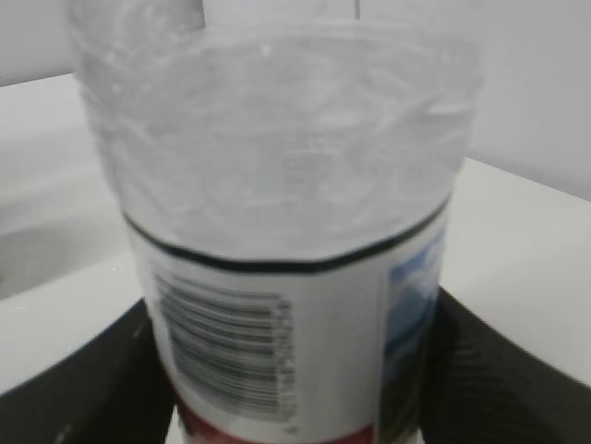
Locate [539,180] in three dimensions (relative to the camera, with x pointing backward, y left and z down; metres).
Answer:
(-0.336, -0.178, -0.018)

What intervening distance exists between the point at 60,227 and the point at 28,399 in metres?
0.277

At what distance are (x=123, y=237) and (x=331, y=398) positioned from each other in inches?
10.03

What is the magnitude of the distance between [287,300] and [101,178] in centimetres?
35.9

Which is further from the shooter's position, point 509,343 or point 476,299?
point 476,299

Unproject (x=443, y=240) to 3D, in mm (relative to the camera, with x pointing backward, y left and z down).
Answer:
(-271, -87, 21)

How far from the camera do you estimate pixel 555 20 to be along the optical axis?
28.7 centimetres

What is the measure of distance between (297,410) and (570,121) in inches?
12.13

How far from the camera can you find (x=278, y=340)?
6.3 centimetres

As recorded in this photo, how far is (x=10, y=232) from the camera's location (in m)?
0.312

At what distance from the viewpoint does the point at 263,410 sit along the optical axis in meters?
0.071

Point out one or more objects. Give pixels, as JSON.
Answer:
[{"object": "bottle", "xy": [287, 232]}]

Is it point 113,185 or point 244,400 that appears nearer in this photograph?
point 244,400

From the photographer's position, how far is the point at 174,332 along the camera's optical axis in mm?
72

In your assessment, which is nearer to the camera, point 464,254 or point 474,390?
point 474,390

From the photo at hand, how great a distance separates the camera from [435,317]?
0.094 m

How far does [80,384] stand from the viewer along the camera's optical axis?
0.071 m

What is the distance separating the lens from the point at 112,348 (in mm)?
82
